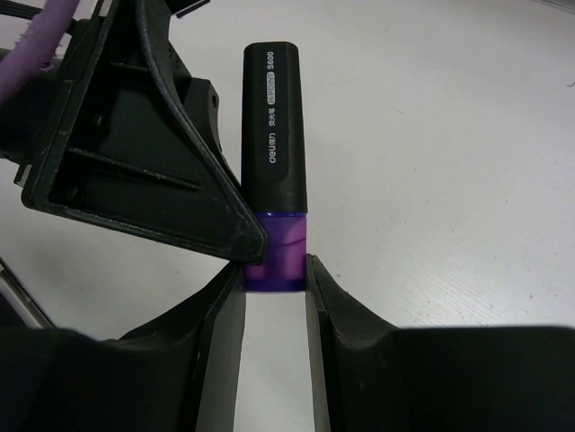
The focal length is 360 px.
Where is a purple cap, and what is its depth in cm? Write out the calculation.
Position in the image: (280, 274)
Edge pixels: (275, 213), (275, 292)
Size in the image = 292 - 213 = 79 px
Physical size ≈ 3.1 cm
Depth = focal length · physical size / size in the image = 360 · 3.1 / 79 = 14.1 cm
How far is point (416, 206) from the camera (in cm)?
36.8
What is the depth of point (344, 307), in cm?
9.1
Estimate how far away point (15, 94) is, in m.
0.16
